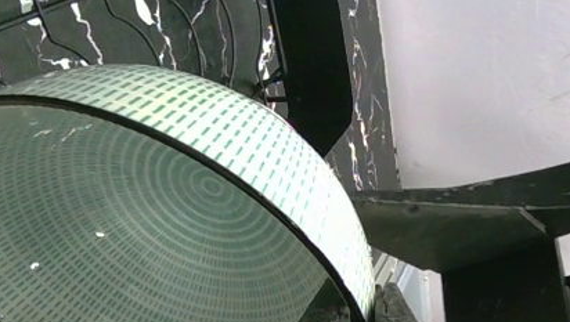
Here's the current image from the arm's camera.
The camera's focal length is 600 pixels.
Along the optical axis, what's the offset from the surface at 85,145 to the surface at 429,102?
About 59.5 cm

How far does the camera sit from the surface at 359,152?
About 61.3 cm

Please identify which of the surface at 400,242 and the surface at 8,286 is nearest the camera.
The surface at 8,286

What's the z-distance of the surface at 390,40 from the camera?
About 72.7 cm

At what distance from the camera does the surface at 258,151 appear?
About 11.3 cm

Judging from the image, how far is the surface at 390,40 from the surface at 258,151?
About 64.5 cm

Distance from the surface at 400,242 to the surface at 429,102?
About 56.6 cm

